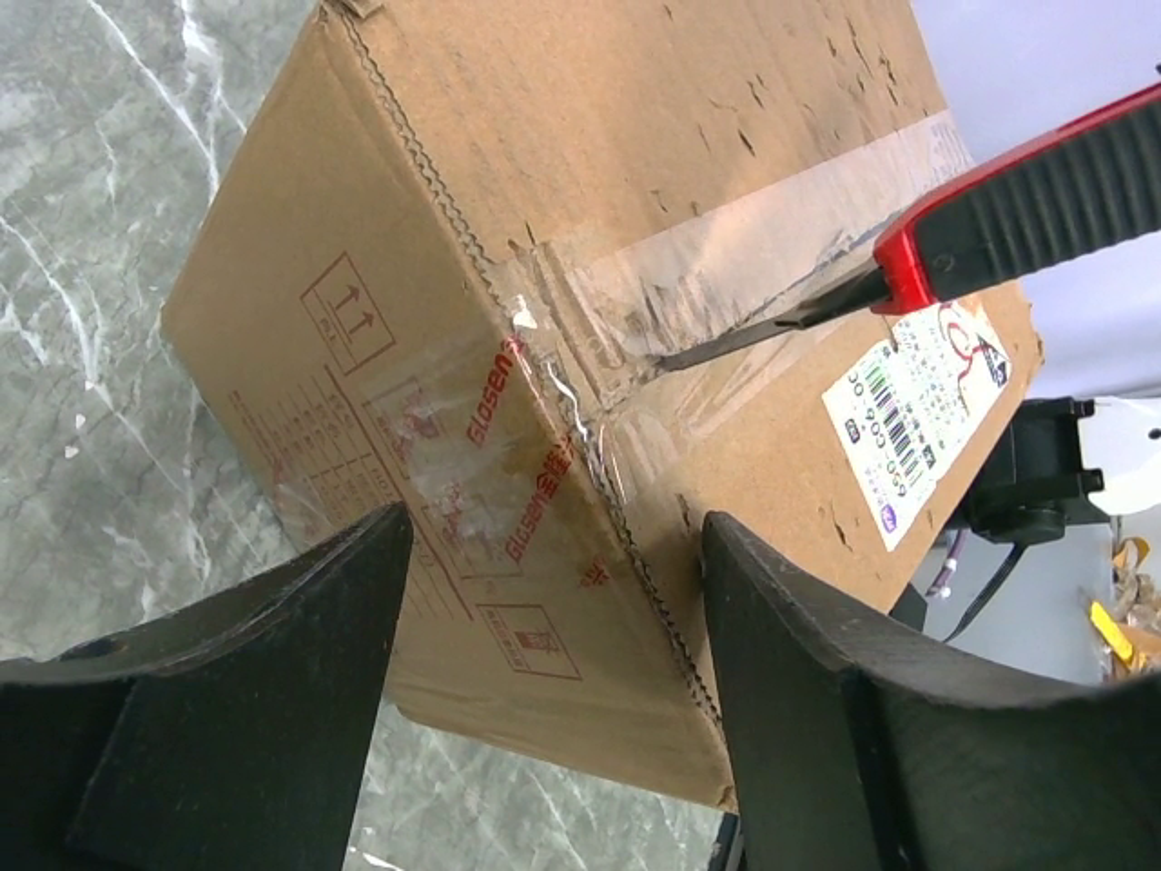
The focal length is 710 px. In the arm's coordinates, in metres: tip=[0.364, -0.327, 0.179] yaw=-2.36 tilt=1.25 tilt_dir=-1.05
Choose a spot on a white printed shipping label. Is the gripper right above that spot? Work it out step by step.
White printed shipping label: pixel (913, 400)
Spot straight below the gripper: (550, 524)
Error right in the image ≈ 0.124 m
Error up in the image ≈ 0.049 m
Image right, in the arm's axes = (cos(yaw), sin(yaw)) = (cos(-2.36), sin(-2.36)) = (-0.710, -0.704)
Image up, in the arm's axes = (-sin(yaw), cos(yaw)) = (0.704, -0.710)
Move = error right · image right + error up · image up = 0.124 · (-0.710, -0.704) + 0.049 · (0.704, -0.710) = (-0.054, -0.122) m
Target = tip + move = (0.364, -0.327) + (-0.054, -0.122) = (0.310, -0.449) m
Length of the move = √((-0.054)² + (-0.122)²) = 0.133 m
Lined up (within 0.02 m)? 0.133 ≥ 0.02, so no
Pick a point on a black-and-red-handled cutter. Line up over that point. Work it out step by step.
Black-and-red-handled cutter: pixel (1071, 195)
Spot straight below the gripper: (550, 524)
Error right in the image ≈ 0.017 m
Error up in the image ≈ 0.034 m
Image right, in the arm's axes = (cos(yaw), sin(yaw)) = (cos(-2.36), sin(-2.36)) = (-0.710, -0.704)
Image up, in the arm's axes = (-sin(yaw), cos(yaw)) = (0.704, -0.710)
Move = error right · image right + error up · image up = 0.017 · (-0.710, -0.704) + 0.034 · (0.704, -0.710) = (0.012, -0.036) m
Target = tip + move = (0.364, -0.327) + (0.012, -0.036) = (0.376, -0.363) m
Length of the move = √(0.012² + (-0.036)²) = 0.038 m
Lined up already (within 0.02 m)? 0.038 ≥ 0.02, so no
